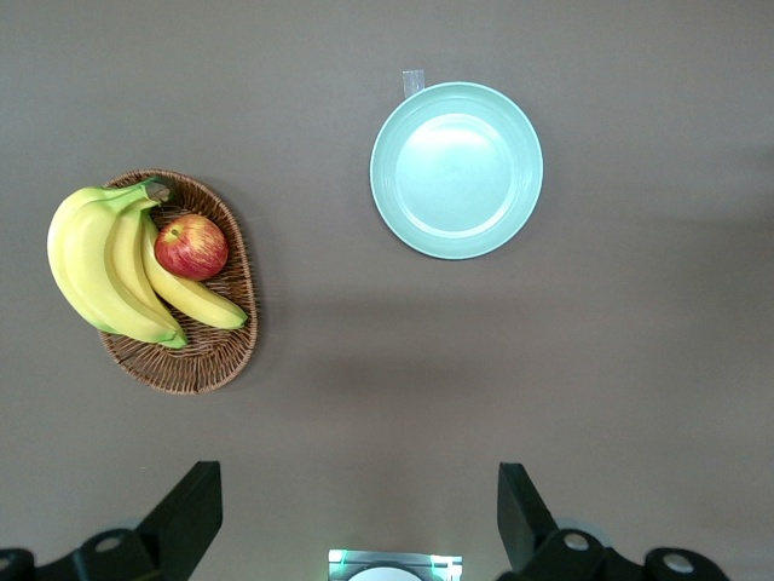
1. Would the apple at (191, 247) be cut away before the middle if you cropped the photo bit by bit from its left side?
yes
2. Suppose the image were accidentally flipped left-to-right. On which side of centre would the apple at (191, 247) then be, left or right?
right
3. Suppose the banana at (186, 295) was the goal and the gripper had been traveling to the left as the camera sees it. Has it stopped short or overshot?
stopped short
